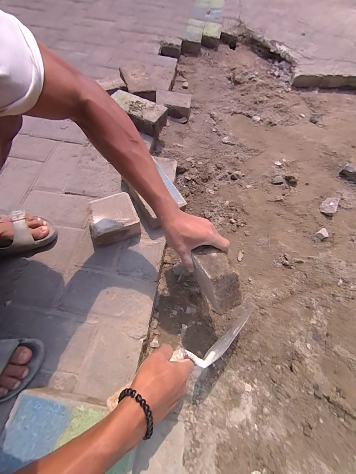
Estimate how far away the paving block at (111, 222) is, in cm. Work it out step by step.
Edges: (89, 228), (137, 214)
Physical span: about 13.3 cm
Span in pixels = sqrt((137 - 89)^2 + (228 - 214)^2) = 50 px
Focal length: about 200 px
Distance = focal length * physical span / span in pixels = 200 * 13.3 / 50 = 53.2 cm
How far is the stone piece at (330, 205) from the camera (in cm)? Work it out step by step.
Edges: (319, 206), (338, 206)
Physical span: about 6.1 cm
Span in pixels = 338 - 319 = 19 px
Distance = focal length * physical span / span in pixels = 200 * 6.1 / 19 = 64.2 cm
